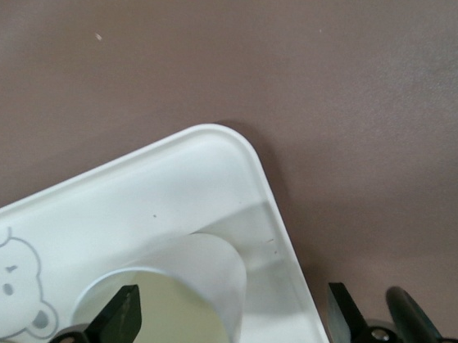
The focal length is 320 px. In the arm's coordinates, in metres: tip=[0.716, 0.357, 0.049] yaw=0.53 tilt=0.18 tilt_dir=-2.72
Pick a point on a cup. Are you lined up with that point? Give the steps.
Cup: pixel (196, 279)
Going straight down, the gripper lands at: (233, 288)
Offset right in the image ≈ -0.012 m
Offset up in the image ≈ 0.013 m
Image right, in the arm's axes = (cos(yaw), sin(yaw)) = (cos(0.53), sin(0.53)) = (0.863, 0.506)
Image up, in the arm's axes = (-sin(yaw), cos(yaw)) = (-0.506, 0.863)
Move = offset right × image right + offset up × image up = -0.012 × (0.863, 0.506) + 0.013 × (-0.506, 0.863) = (-0.017, 0.005) m
Goal = tip + move = (0.716, 0.357) + (-0.017, 0.005) = (0.699, 0.362) m
Distance to move = √((-0.017)² + 0.005²) = 0.018 m
Lined up (within 0.02 m)? 0.018 < 0.02, so yes
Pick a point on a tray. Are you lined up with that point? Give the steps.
Tray: pixel (155, 188)
Going straight down, the gripper lands at: (233, 288)
Offset right in the image ≈ -0.064 m
Offset up in the image ≈ 0.045 m
Image right, in the arm's axes = (cos(yaw), sin(yaw)) = (cos(0.53), sin(0.53)) = (0.863, 0.506)
Image up, in the arm's axes = (-sin(yaw), cos(yaw)) = (-0.506, 0.863)
Move = offset right × image right + offset up × image up = -0.064 × (0.863, 0.506) + 0.045 × (-0.506, 0.863) = (-0.078, 0.006) m
Goal = tip + move = (0.716, 0.357) + (-0.078, 0.006) = (0.638, 0.363) m
Distance to move = √((-0.078)² + 0.006²) = 0.078 m
Lined up (within 0.02 m)? 0.078 ≥ 0.02, so no
